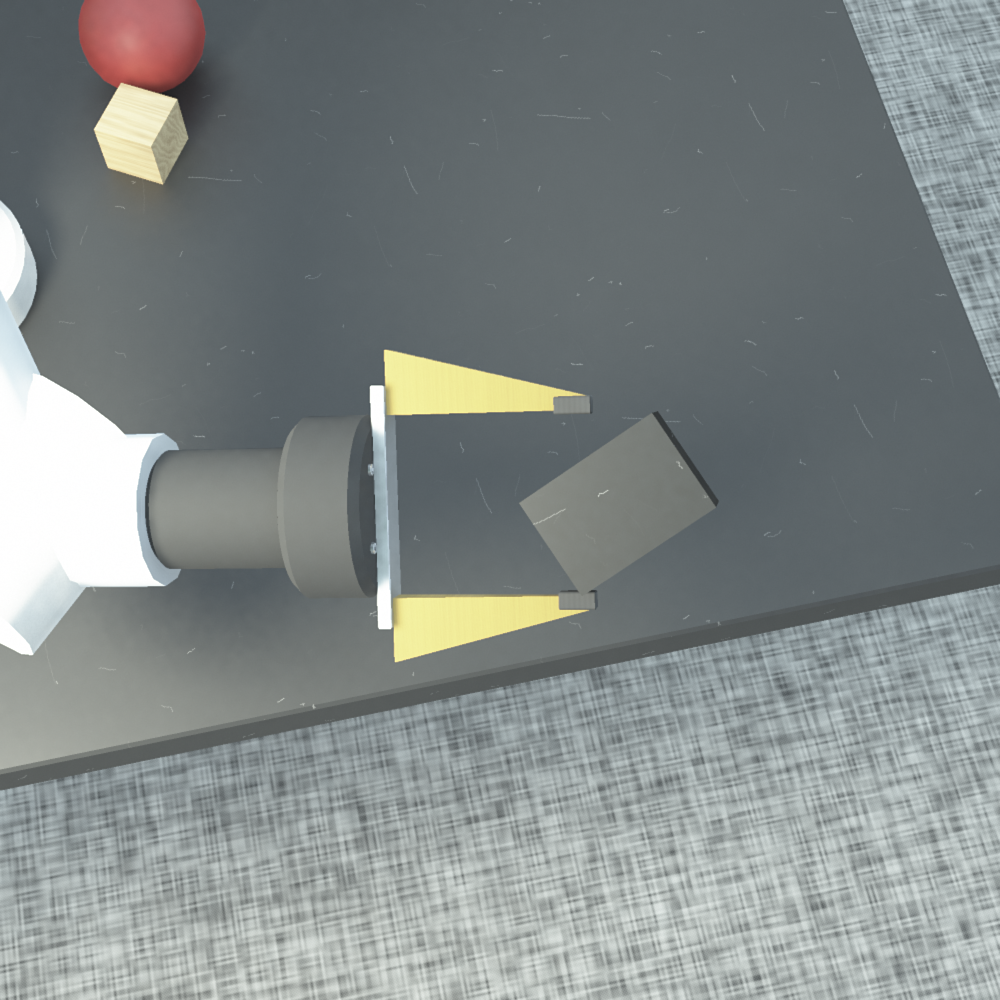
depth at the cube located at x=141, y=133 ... 1.0 meters.
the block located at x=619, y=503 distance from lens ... 0.7 meters.
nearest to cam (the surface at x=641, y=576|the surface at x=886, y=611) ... The surface at x=641, y=576.
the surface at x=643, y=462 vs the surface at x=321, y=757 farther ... The surface at x=321, y=757.
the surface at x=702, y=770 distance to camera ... 1.7 meters.
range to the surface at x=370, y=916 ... 1.7 meters.
